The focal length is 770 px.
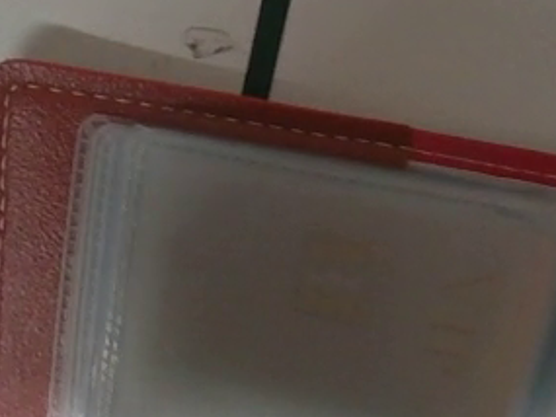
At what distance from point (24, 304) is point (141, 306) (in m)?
0.020

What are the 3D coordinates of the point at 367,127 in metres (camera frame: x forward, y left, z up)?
(0.107, -0.012, 0.011)

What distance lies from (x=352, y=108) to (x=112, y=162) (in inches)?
1.35

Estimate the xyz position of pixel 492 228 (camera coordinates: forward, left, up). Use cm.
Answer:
(10.6, -2.9, -0.3)

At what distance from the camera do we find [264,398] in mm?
109

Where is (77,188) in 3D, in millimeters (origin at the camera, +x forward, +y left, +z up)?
(111, 29, 3)

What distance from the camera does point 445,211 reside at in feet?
0.345

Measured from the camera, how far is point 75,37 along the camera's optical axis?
109 millimetres

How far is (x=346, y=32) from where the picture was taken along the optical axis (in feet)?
0.350

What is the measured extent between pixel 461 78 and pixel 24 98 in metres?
0.061

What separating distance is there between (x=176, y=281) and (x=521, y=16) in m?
0.059

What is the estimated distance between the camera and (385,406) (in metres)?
0.108

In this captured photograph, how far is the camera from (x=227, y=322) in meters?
0.109

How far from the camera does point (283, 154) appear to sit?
106mm

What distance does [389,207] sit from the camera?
0.105 metres

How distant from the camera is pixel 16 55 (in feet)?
0.362
